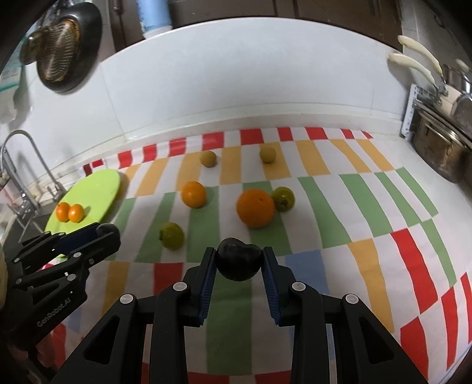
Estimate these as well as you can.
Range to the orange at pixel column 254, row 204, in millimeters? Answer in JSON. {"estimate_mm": 179}
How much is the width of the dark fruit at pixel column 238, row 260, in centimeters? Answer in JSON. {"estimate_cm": 2.8}
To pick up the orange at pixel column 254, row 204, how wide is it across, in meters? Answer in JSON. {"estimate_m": 0.039}
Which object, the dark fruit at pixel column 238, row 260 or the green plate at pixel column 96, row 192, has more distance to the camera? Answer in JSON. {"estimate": "green plate"}
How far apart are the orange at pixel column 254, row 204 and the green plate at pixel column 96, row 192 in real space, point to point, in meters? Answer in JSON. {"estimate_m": 0.319}
